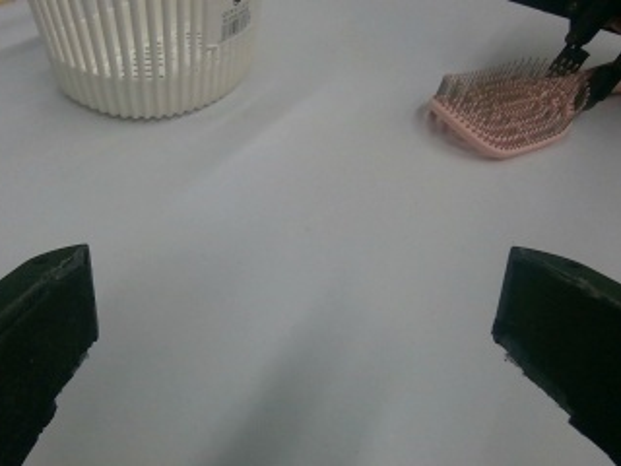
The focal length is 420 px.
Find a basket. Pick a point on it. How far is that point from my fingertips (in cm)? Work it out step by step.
Where the fingertips would meet: pixel (294, 261), depth ≈ 11.4 cm
Basket: pixel (150, 57), depth ≈ 23.8 cm
Ahead = object depth - fingertip depth = 23.8 - 11.4 = 12.4 cm
Right of the fingertips ≈ -7.1 cm
Down from the fingertips ≈ -10.7 cm
Total distance = √(ahead² + right² + down²) = √(12.4² + (-7.1)² + (-10.7)²) = 17.9 cm
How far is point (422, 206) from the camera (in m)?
0.25
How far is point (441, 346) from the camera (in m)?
0.20
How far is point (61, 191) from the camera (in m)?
0.23
